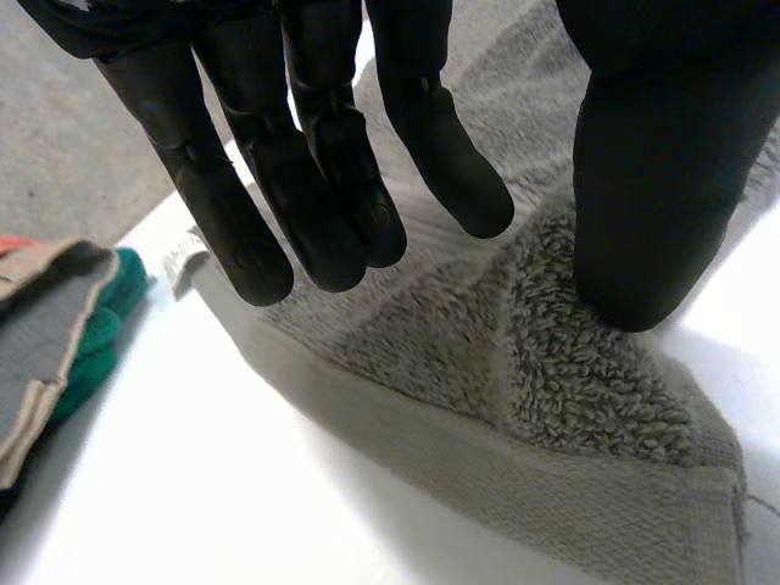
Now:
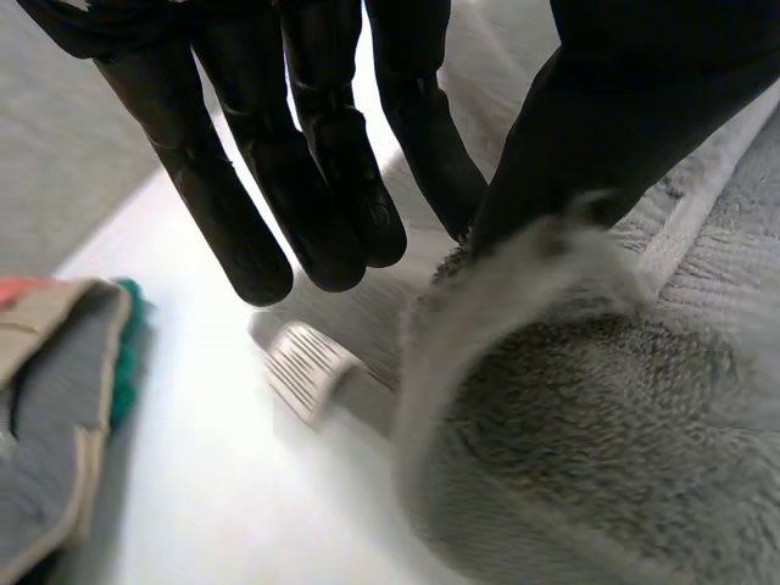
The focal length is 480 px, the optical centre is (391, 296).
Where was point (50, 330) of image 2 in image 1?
[25, 281]
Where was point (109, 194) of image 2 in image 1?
[149, 188]
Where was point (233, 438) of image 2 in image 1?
[185, 402]
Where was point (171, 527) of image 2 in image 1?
[104, 489]
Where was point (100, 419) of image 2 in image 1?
[59, 374]
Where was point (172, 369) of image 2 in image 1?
[152, 337]
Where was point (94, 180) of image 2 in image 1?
[136, 175]
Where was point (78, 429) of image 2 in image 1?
[33, 380]
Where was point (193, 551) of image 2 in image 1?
[116, 515]
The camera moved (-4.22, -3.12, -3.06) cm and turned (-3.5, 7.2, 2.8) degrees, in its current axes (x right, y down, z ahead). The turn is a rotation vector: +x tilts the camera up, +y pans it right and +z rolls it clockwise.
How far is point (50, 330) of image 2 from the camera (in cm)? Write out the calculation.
In image 1: (25, 281)
Lens distortion: small
With the camera's turn undone = (25, 281) rotated by (3.5, -7.2, -2.8) degrees = (-83, 270)
Parallax in x = -83 - 50 = -133 px
Pixels from centre = -83 - 391 = -474 px
Depth = (focal length × move right - pixels from centre × move ahead) / parallax = (480 × (-4.22) - (-474) × (-3.06)) / (-133) = (-2025.6 - 1450.44) / (-133) = -3476.04 / (-133) = 26.1 cm
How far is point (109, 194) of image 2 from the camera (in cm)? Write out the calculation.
In image 1: (149, 188)
Lens distortion: small
With the camera's turn undone = (149, 188) rotated by (3.5, -7.2, -2.8) degrees = (57, 162)
Parallax in x = 57 - 109 = -52 px
Pixels from centre = 57 - 391 = -334 px
Depth = (focal length × move right - pixels from centre × move ahead) / parallax = (480 × (-4.22) - (-334) × (-3.06)) / (-52) = (-2025.6 - 1022.04) / (-52) = -3047.64 / (-52) = 58.6 cm
